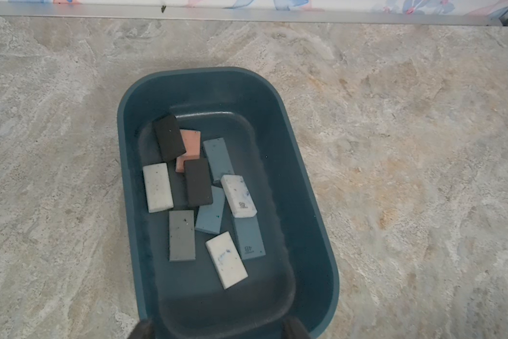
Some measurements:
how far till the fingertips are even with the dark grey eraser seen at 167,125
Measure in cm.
26.2 centimeters

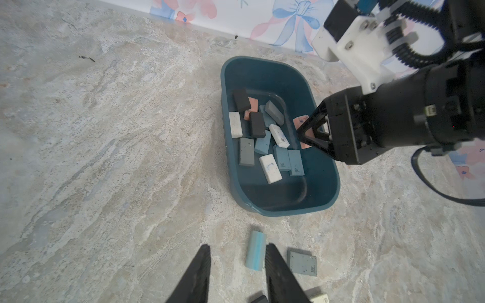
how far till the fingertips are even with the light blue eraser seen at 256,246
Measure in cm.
9.1 centimeters

